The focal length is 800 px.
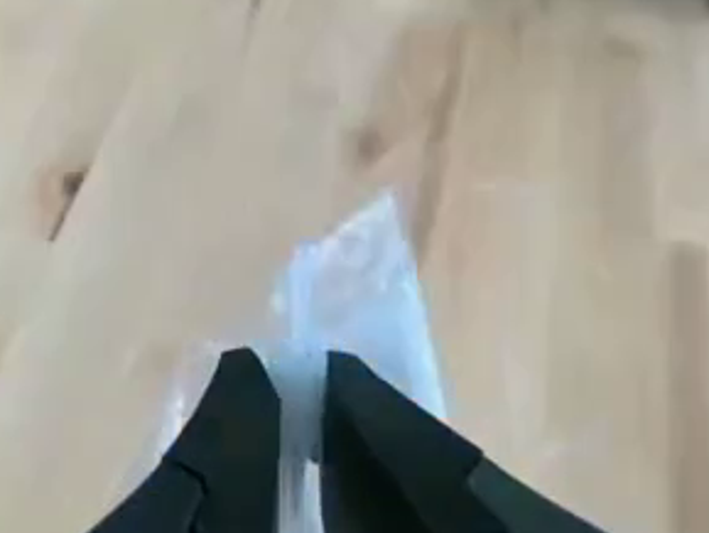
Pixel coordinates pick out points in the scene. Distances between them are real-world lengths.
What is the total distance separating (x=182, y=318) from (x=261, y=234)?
45 mm

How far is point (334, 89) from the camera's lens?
0.335 meters

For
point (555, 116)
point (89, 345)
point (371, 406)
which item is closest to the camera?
point (371, 406)

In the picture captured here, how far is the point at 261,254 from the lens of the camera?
0.939ft

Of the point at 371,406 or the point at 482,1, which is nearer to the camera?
the point at 371,406

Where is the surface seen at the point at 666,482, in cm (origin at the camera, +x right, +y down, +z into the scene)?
(9.6, 6.8, 26.9)

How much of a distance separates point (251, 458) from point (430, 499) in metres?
0.017

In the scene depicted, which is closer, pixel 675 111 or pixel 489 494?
pixel 489 494

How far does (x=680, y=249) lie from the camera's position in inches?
12.61

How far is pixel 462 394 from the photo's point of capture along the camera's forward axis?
0.272m

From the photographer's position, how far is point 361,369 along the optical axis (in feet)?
0.325

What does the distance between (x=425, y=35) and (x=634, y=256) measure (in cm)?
13.0

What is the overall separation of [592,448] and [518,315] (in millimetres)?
50

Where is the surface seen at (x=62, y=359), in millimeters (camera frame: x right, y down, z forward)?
(-97, 31, 251)

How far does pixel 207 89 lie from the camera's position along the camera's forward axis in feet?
1.061

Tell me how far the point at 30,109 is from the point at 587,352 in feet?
0.749

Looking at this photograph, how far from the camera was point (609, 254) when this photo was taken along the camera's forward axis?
1.028 ft

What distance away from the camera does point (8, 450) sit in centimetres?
23.2

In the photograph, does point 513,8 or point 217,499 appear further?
point 513,8

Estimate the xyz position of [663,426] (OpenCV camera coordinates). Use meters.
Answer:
(0.099, 0.052, 0.279)

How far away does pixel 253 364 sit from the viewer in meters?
0.098

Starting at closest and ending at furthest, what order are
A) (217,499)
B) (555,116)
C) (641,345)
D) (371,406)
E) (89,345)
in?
1. (217,499)
2. (371,406)
3. (89,345)
4. (641,345)
5. (555,116)

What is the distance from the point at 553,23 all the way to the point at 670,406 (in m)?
0.183
